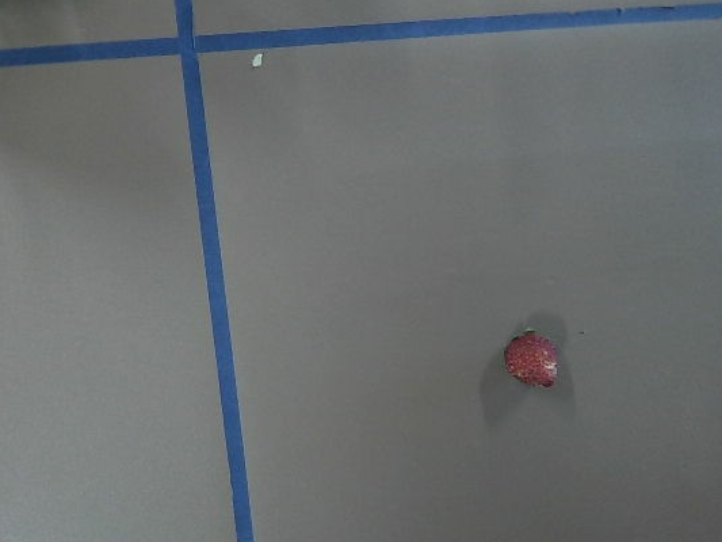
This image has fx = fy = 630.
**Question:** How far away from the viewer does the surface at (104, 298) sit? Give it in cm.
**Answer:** The distance between the lens and the surface at (104, 298) is 36.1 cm.

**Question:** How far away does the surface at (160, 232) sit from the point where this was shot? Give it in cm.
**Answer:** The surface at (160, 232) is at a depth of 36.4 cm.

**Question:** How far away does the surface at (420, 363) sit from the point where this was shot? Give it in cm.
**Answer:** From the lens, the surface at (420, 363) is about 38.7 cm away.

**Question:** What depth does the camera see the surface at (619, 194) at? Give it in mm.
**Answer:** The depth of the surface at (619, 194) is 403 mm.

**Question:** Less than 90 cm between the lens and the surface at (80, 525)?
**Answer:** yes

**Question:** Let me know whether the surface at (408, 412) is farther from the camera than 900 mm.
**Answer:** no

